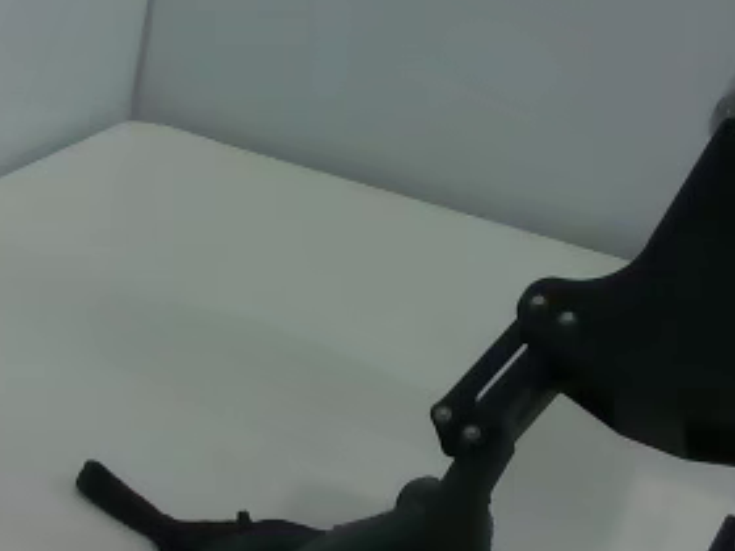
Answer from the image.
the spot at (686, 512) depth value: 65 cm.
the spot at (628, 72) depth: 91 cm.
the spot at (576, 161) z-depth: 93 cm.
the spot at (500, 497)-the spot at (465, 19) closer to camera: The spot at (500, 497).
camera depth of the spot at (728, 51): 89 cm.
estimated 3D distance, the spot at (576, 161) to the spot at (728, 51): 10 cm.
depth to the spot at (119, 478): 56 cm.
